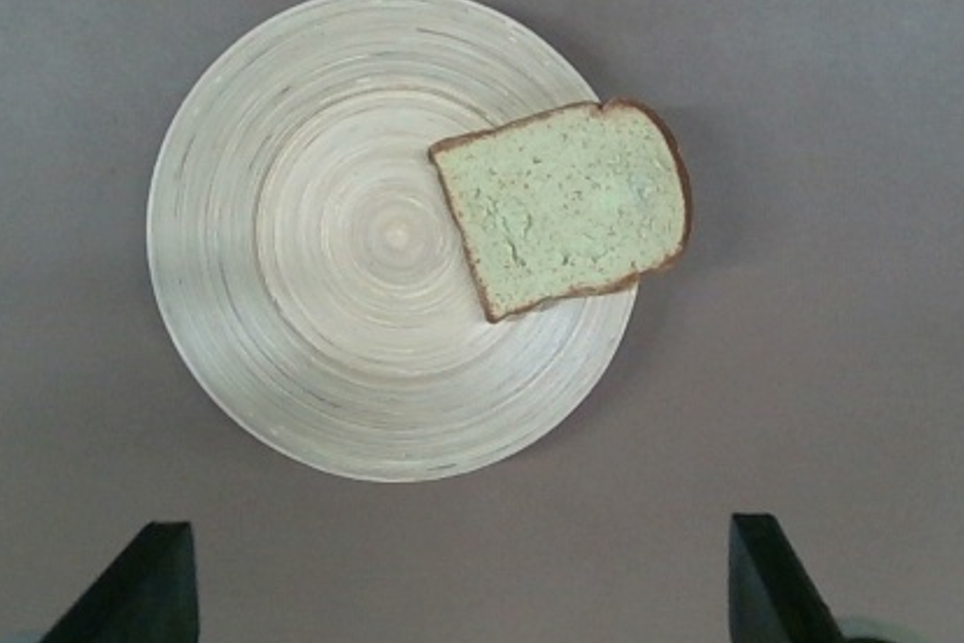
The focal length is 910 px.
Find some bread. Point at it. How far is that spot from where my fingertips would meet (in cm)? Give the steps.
Where the fingertips would meet: pixel (467, 535), depth ≈ 16.4 cm
Bread: pixel (571, 206), depth ≈ 52.2 cm
Ahead = object depth - fingertip depth = 52.2 - 16.4 = 35.8 cm
Right of the fingertips ≈ 3.8 cm
Down from the fingertips ≈ -5.5 cm
Total distance = √(ahead² + right² + down²) = √(35.8² + 3.8² + (-5.5)²) = 36.4 cm
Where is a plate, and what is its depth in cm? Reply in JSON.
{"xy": [308, 264], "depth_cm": 57.7}
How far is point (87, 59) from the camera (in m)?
0.578
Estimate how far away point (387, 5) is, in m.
0.529
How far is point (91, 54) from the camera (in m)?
0.578
